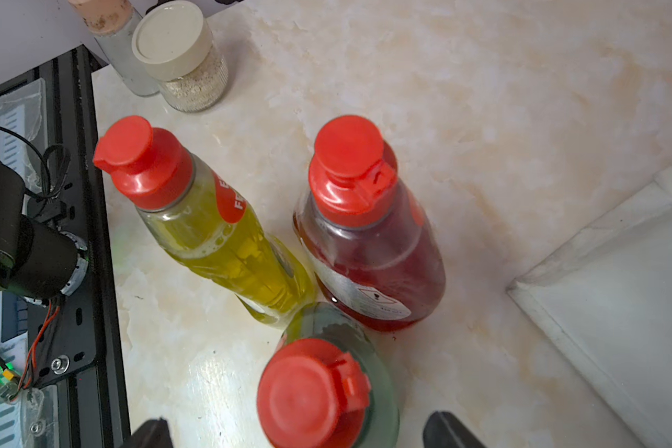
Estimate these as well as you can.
the round red cap seen at (351,169) is the destination; in depth from the camera, the yellow-green bottle goes closer
In the photo, the round red cap seen at (351,169) appears, relative to the yellow-green bottle, more to the right.
best vertical move in the frame to get closer to the round red cap seen at (351,169): up
